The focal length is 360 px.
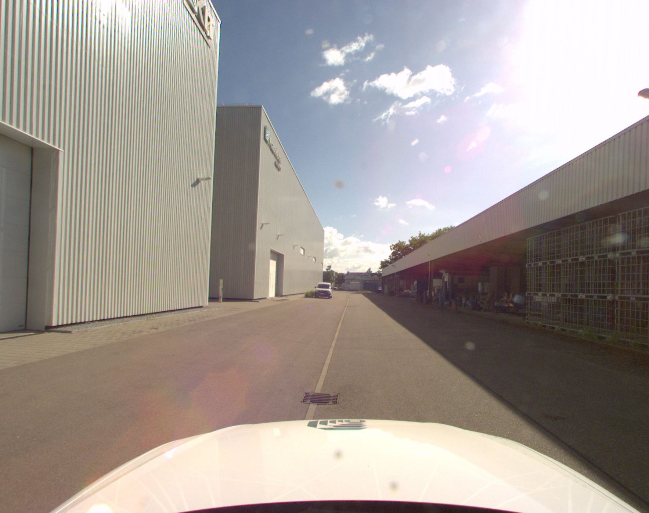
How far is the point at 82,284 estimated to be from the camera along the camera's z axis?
9.64 m

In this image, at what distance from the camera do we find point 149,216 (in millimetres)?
12871

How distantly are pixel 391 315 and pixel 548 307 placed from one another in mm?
7274

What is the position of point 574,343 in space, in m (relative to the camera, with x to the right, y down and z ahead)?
(6.84, 2.36, 9.44)

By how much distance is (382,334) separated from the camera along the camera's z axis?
1117 cm

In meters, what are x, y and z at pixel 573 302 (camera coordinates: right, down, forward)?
(9.30, 1.72, 13.05)

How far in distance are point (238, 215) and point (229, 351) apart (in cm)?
2033

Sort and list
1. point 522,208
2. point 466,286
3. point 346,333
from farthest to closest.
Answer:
point 466,286
point 522,208
point 346,333

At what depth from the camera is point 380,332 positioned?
11850 millimetres

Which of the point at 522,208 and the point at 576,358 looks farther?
the point at 522,208

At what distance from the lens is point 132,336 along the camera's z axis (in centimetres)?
864

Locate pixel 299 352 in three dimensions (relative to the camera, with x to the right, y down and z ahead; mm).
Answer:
(-584, 2200, 8071)

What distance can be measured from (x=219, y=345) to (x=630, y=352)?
31.3ft

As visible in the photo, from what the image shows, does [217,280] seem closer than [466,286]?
Yes

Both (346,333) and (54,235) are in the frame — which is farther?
(346,333)

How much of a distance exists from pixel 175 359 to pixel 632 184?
1161cm

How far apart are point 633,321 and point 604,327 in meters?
3.17

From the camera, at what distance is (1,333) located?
8079 millimetres

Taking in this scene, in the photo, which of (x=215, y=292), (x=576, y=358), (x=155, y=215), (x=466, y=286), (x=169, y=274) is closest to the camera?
(x=576, y=358)

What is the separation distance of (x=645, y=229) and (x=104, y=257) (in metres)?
15.2

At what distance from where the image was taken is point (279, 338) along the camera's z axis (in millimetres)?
9826

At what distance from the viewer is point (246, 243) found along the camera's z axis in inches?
1054

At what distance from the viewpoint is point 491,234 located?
1837 centimetres
